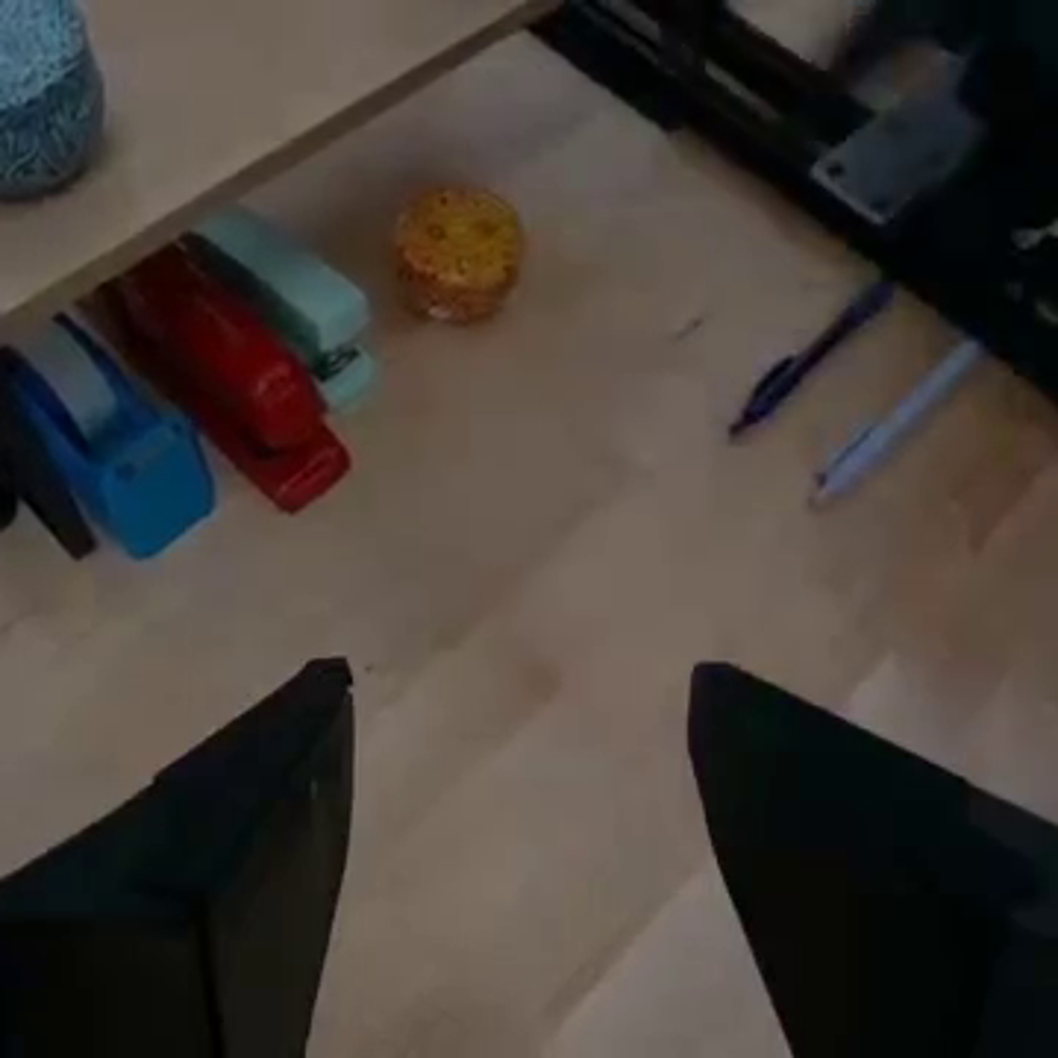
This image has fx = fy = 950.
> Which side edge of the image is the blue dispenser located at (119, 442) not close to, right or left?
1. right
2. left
1. right
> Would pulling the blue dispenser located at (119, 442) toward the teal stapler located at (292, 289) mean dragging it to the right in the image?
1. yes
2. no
1. yes
